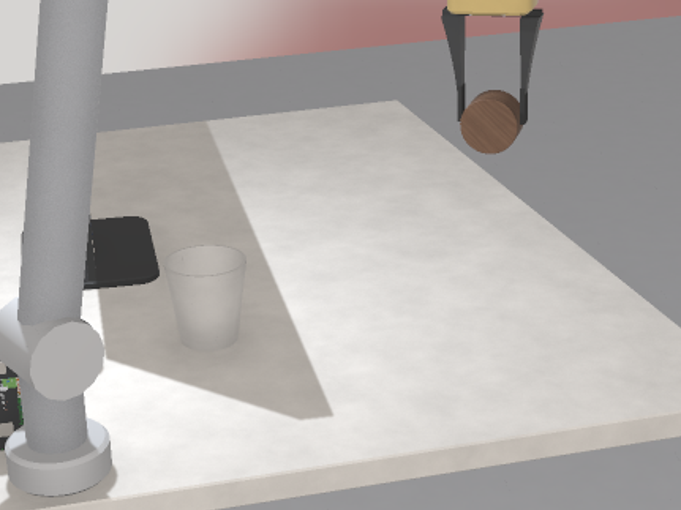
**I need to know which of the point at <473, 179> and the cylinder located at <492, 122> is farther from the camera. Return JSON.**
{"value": "point at <473, 179>"}

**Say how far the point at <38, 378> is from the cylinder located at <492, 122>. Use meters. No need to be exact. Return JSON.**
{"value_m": 0.6}

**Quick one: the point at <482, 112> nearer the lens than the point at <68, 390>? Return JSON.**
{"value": false}

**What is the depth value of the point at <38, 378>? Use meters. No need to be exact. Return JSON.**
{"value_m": 1.2}

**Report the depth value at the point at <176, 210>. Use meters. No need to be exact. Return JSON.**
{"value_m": 1.9}

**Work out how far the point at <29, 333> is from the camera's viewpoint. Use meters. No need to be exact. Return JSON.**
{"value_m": 1.2}

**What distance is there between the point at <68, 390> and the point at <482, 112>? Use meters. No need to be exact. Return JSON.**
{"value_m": 0.5}

